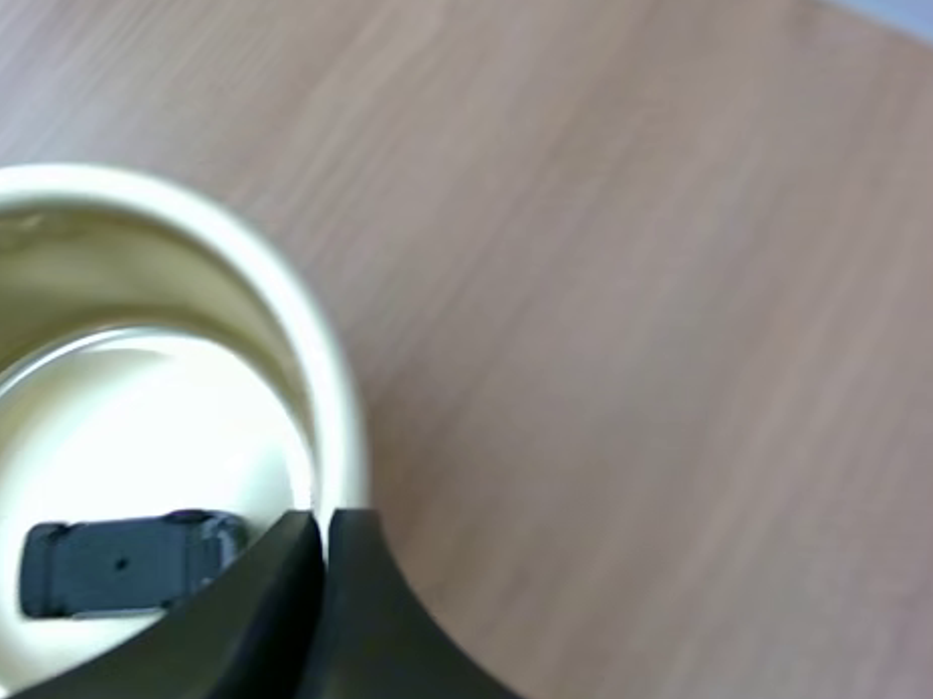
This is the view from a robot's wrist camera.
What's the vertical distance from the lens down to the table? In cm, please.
about 24.0 cm
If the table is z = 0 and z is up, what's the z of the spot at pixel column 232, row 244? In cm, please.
about 9.2 cm
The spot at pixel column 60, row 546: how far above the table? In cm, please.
about 5.4 cm
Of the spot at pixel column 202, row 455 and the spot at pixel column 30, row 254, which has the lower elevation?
the spot at pixel column 202, row 455
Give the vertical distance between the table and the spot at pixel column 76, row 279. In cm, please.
about 6.9 cm
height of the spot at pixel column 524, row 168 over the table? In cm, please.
about 0.0 cm
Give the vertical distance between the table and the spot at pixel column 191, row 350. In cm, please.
about 4.4 cm
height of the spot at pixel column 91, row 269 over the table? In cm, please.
about 7.2 cm
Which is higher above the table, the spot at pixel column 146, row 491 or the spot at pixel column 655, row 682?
the spot at pixel column 146, row 491
